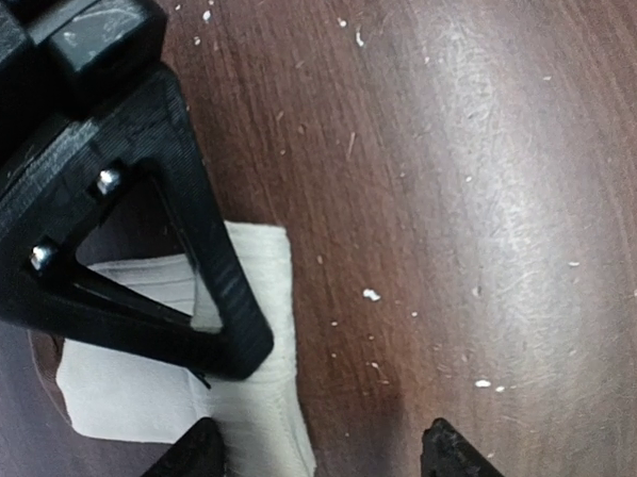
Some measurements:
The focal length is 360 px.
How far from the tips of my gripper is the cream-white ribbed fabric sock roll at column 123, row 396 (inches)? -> 3.5 in
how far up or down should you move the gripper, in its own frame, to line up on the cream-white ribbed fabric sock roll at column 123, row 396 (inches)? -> down by 0.8 in
